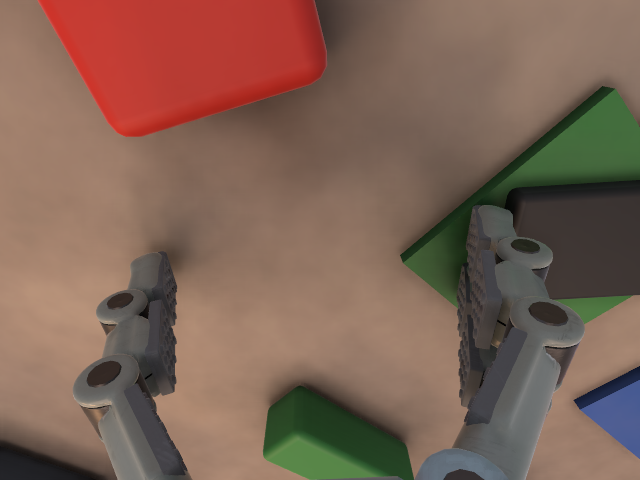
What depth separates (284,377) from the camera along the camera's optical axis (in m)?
0.192

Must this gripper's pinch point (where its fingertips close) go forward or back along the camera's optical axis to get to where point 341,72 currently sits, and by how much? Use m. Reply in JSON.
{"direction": "back", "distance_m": 0.030}

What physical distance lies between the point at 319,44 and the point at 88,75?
4.6 centimetres

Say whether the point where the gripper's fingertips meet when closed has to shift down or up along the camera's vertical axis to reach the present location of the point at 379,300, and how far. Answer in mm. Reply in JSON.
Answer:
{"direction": "down", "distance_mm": 19}

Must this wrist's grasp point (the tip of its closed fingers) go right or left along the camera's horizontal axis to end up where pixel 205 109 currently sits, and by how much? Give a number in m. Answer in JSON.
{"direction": "left", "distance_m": 0.023}

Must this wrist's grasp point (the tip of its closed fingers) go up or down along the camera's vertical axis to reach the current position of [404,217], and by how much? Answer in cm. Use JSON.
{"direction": "up", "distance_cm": 1.8}

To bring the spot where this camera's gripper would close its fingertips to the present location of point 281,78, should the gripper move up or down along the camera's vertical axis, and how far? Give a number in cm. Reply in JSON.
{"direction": "up", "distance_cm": 4.1}

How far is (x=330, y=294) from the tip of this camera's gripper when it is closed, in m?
0.024

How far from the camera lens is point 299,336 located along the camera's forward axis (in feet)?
0.578

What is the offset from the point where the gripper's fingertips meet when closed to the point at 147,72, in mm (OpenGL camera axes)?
(-33, 42, 76)

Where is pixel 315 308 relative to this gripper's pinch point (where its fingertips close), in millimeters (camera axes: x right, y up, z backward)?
(-1, -23, -22)

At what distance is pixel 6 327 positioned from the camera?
17.0cm

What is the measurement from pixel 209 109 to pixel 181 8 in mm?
18

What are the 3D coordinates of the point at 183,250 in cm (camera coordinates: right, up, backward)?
(-5.7, -0.4, -15.0)

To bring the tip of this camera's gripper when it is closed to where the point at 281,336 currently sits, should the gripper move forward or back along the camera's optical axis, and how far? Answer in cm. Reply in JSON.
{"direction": "forward", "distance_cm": 3.0}

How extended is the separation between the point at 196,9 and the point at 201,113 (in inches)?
0.74

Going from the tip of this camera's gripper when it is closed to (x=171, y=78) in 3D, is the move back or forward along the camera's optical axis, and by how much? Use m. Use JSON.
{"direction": "back", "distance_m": 0.075}

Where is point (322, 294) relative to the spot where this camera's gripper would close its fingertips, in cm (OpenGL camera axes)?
(0.2, -1.6, -1.7)

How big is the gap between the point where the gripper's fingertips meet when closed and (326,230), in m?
0.013

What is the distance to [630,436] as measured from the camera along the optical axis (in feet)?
0.702
